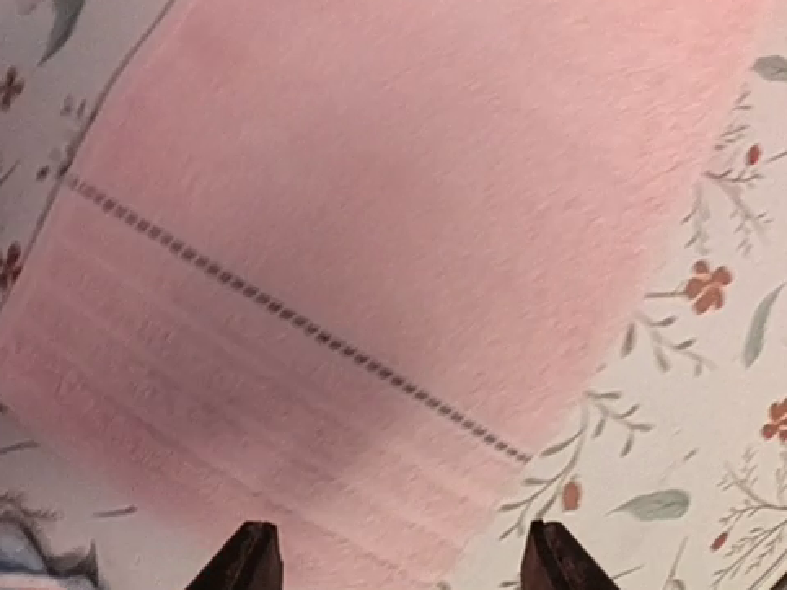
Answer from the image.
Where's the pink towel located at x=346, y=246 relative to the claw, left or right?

My answer: left.

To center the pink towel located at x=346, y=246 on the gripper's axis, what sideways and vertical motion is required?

Go 1 inch left and 1 inch up.

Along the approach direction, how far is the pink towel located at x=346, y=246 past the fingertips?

That'd be 3 inches.

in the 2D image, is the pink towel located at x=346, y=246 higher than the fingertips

Yes.

